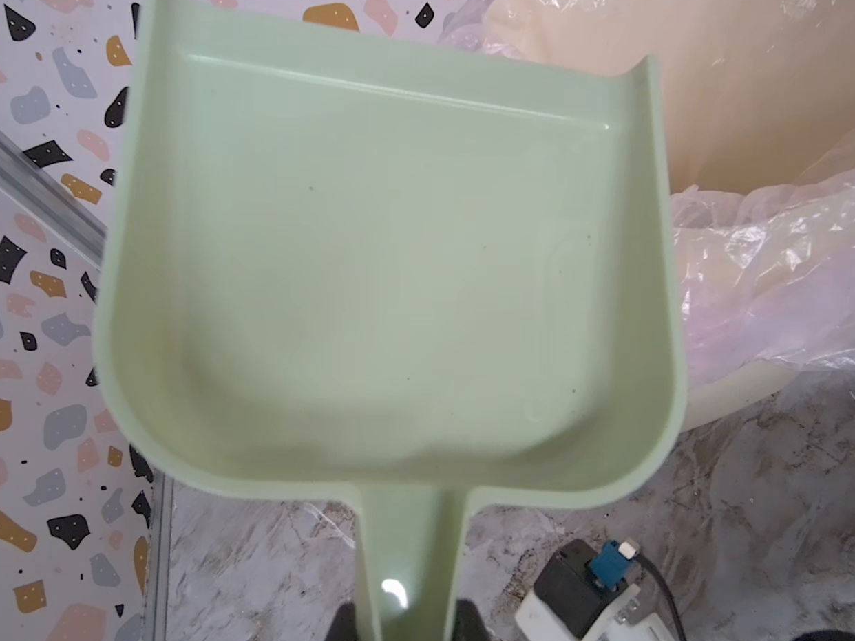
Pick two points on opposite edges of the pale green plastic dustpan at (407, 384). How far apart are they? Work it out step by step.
Real size ≈ 11.4 cm
Edge pixels: (96, 339), (679, 425)
Apparent size = √((679 − 96)² + (425 − 339)²) = 589 px
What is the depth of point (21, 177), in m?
0.49
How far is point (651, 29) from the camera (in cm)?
28.7
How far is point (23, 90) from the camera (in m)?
0.45
